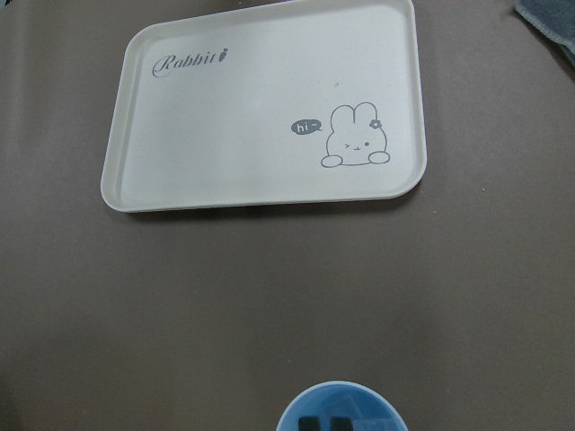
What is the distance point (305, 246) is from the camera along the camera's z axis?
1.154 ft

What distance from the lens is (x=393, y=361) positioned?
0.308m

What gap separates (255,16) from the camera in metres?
0.441

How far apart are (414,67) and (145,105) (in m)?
0.275

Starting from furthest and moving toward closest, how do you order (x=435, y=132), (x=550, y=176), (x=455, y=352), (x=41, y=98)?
(x=41, y=98) → (x=435, y=132) → (x=550, y=176) → (x=455, y=352)

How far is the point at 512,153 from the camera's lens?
0.336 meters

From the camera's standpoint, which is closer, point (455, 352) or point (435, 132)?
point (455, 352)

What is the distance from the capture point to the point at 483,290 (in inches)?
12.15

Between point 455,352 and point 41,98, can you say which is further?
point 41,98

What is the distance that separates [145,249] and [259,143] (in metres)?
0.146

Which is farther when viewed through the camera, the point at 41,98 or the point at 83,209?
the point at 41,98

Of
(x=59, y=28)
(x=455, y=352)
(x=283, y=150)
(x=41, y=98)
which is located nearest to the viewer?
(x=455, y=352)

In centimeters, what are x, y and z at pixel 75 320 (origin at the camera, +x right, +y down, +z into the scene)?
(-19.6, 9.7, 38.1)

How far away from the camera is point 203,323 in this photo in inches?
13.83

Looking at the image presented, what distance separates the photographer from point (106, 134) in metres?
0.444

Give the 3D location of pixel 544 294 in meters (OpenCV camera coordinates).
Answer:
(0.184, 0.058, 0.298)

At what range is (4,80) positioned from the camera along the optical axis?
510 millimetres

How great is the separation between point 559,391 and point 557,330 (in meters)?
0.040

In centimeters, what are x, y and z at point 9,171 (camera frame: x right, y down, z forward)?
(-31.0, -4.8, 46.0)

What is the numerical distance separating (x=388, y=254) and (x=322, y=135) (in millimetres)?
125

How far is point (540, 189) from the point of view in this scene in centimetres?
32.2

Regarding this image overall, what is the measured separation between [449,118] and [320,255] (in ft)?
0.535

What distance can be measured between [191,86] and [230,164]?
10.7 cm
